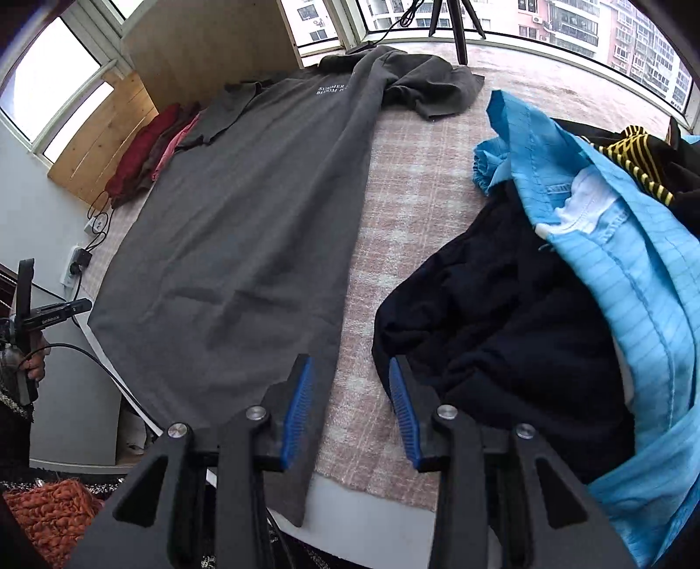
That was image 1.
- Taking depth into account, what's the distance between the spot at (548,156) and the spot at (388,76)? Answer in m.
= 0.274
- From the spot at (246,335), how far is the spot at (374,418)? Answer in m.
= 0.125
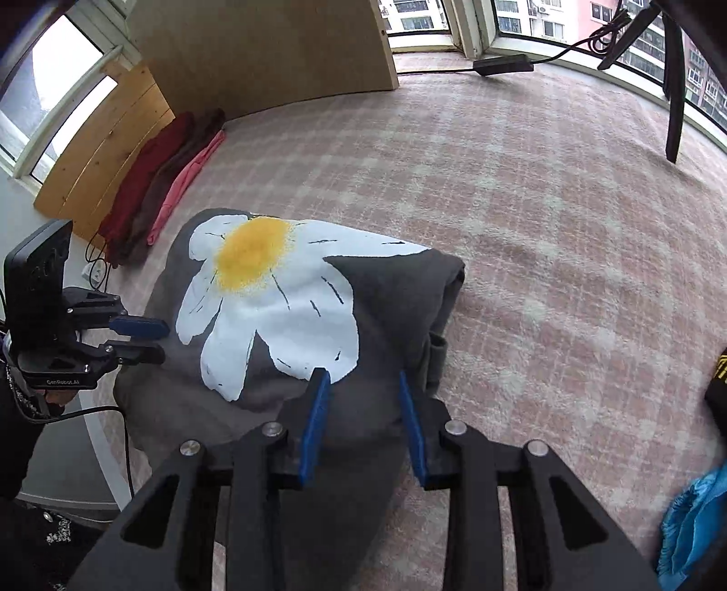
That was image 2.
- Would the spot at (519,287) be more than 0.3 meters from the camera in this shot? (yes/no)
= No
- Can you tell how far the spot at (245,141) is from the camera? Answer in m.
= 0.344
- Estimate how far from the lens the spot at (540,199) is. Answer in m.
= 0.145
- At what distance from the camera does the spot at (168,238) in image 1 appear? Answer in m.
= 0.305
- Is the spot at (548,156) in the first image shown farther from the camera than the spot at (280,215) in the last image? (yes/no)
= No
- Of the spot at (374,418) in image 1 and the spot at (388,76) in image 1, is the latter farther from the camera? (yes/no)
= Yes
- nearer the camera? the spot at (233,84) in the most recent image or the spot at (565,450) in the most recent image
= spot at (565,450) in the most recent image
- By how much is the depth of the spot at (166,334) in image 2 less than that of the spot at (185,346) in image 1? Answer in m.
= 0.044
